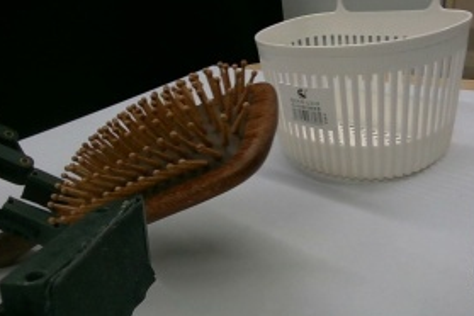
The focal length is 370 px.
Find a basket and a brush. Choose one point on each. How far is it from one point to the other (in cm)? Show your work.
Basket: at (362, 67), depth ~ 22.4 cm
Brush: at (182, 145), depth ~ 17.5 cm
Gap across the image ~ 11.0 cm
Depth gap = 22.4 - 17.5 = 4.9 cm
Straight-line distance = sqrt(gap across the image**2 + depth gap**2) = sqrt(11.0**2 + 4.9**2) = 12.0 cm
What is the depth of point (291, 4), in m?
1.631
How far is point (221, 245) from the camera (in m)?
0.239
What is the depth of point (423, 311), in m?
0.174
